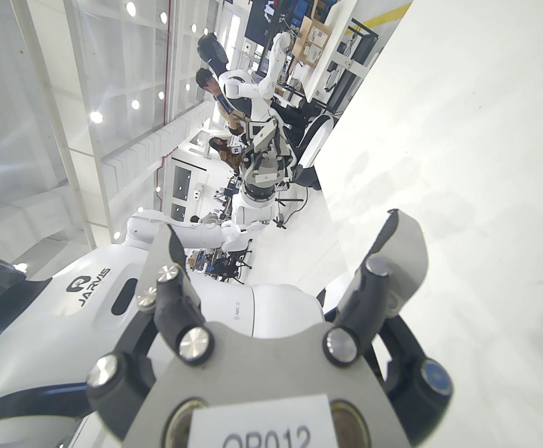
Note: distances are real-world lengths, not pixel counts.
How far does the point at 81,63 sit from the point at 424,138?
3869 millimetres

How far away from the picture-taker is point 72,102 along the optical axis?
251.6cm

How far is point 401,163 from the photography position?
309mm

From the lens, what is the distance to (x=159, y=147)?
183.88 inches

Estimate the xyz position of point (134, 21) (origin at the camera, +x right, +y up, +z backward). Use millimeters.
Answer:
(-2523, 3415, -3367)

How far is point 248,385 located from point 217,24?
6641mm

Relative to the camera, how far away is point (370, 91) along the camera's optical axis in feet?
1.53

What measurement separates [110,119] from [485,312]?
511.1 centimetres

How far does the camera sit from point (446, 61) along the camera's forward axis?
293 mm

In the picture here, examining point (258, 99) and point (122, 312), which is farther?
point (258, 99)

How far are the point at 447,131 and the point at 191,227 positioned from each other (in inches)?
25.35

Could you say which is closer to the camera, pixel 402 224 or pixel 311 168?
pixel 402 224

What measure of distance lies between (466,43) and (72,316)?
72.3cm

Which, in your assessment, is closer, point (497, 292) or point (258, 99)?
point (497, 292)

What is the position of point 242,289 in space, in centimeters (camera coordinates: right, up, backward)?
(-8.4, -20.0, -49.8)

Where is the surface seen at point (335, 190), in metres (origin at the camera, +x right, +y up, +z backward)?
(0.150, 0.055, -0.477)

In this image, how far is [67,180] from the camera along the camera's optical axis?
3.35 m

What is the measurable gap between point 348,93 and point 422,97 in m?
2.25

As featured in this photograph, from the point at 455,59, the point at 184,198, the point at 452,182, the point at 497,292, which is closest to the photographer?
the point at 497,292

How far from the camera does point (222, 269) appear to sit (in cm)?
380.6

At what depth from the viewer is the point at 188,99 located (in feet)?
18.00

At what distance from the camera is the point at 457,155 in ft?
0.77

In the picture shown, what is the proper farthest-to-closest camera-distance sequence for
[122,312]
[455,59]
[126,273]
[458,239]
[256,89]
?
[256,89], [126,273], [122,312], [455,59], [458,239]
